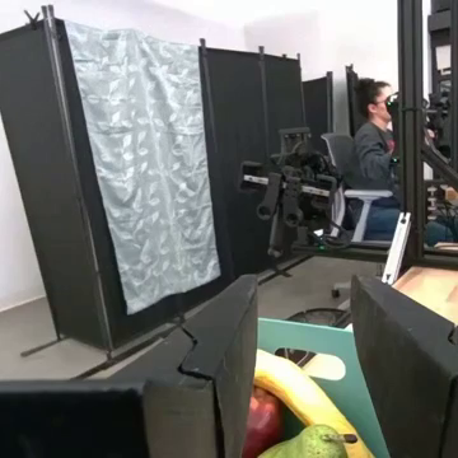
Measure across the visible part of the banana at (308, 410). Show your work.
Actual span: about 2.4 cm
Opposite edges: (301, 420), (323, 392)
Span in the image = sqrt((323 - 301)^2 + (420 - 392)^2) = 36 px
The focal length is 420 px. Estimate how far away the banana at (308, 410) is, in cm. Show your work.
Depth = focal length * actual span / span in the image = 420 * 2.4 / 36 = 28.0 cm
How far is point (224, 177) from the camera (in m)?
2.577
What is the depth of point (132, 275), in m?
2.097
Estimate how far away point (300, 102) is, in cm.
319.6
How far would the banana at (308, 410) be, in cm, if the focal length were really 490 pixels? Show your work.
Depth = focal length * actual span / span in the image = 490 * 2.4 / 36 = 32.7 cm
